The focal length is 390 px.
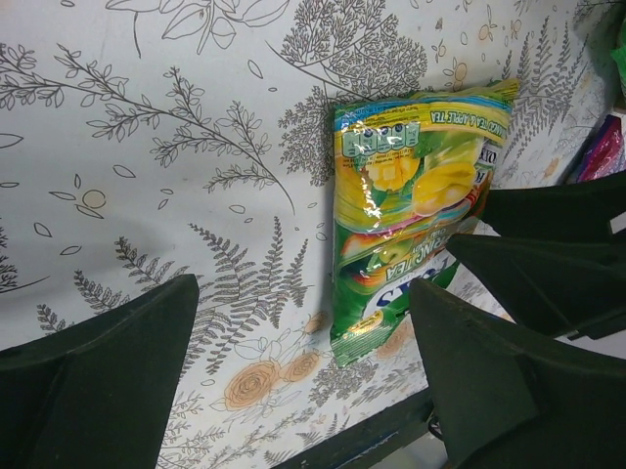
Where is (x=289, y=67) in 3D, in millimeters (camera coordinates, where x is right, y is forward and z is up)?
(-7, 155, 69)

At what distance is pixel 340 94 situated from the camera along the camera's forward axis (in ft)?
0.580

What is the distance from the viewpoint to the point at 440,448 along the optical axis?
2.193 feet

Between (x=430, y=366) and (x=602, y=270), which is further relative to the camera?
(x=602, y=270)

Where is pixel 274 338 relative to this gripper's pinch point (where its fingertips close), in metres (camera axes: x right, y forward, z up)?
(-0.018, 0.086, -0.044)

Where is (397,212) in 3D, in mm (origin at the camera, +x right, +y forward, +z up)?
(49, 204, 14)

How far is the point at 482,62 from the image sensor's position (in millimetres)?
227

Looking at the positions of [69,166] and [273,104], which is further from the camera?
[273,104]

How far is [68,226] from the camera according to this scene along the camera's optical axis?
134 millimetres

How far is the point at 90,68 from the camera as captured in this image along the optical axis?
0.382 feet

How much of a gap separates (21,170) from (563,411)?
0.150 meters

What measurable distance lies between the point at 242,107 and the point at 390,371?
0.303m

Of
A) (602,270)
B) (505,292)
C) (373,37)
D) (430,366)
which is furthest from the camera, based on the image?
(505,292)

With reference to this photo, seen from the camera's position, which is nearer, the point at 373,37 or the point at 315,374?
the point at 373,37

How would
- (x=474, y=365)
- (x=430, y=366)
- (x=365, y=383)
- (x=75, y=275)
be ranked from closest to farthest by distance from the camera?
(x=474, y=365) < (x=430, y=366) < (x=75, y=275) < (x=365, y=383)

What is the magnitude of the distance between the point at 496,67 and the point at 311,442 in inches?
12.92

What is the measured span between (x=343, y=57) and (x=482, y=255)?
14.1 centimetres

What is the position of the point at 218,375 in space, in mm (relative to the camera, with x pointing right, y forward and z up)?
(-50, 221, -80)

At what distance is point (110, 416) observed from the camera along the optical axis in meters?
0.084

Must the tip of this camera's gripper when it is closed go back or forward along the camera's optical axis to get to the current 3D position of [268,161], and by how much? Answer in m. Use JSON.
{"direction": "forward", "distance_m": 0.022}

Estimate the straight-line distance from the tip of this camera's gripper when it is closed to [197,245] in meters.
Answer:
0.053

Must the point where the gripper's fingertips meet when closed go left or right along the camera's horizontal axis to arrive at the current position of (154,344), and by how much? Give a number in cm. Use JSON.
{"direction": "left", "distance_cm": 4.1}

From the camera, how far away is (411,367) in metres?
0.398

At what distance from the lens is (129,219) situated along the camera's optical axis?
0.479ft

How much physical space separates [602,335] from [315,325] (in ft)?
0.554

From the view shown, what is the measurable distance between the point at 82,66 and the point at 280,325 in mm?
167

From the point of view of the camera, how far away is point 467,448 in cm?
9.6
